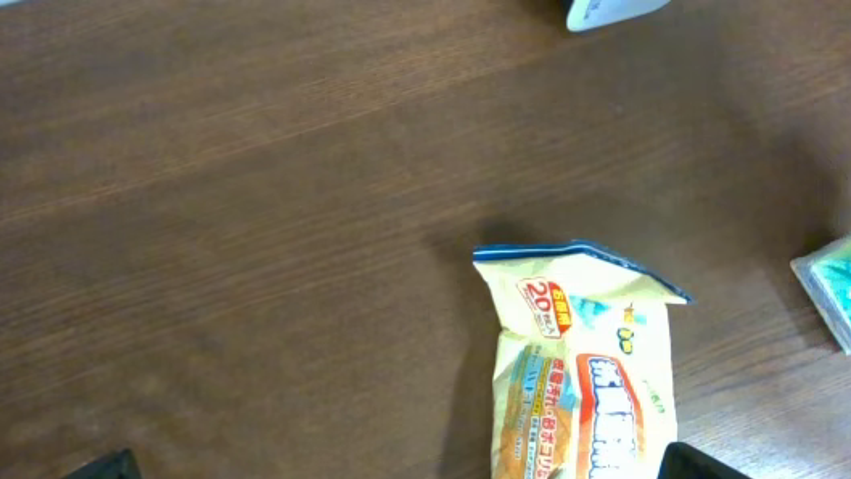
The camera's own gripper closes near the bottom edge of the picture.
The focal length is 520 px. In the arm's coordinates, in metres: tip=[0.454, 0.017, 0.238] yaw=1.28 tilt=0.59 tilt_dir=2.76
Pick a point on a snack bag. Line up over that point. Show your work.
Snack bag: at (586, 426)
Where the gripper would land: (379, 392)
Offset right in the image ≈ 0.116 m
Offset up in the image ≈ -0.017 m
Image right, in the arm's axes = (cos(yaw), sin(yaw)) = (cos(1.28), sin(1.28)) = (0.287, 0.958)
Image up, in the arm's axes = (-sin(yaw), cos(yaw)) = (-0.958, 0.287)
Move = offset right × image right + offset up × image up = 0.116 × (0.287, 0.958) + (-0.017) × (-0.958, 0.287) = (0.050, 0.106) m
Target = tip + move = (0.454, 0.017) + (0.050, 0.106) = (0.504, 0.123) m
Length of the move = √(0.050² + 0.106²) = 0.117 m
Lined up before moving (within 0.02 m)? 0.117 ≥ 0.02, so no
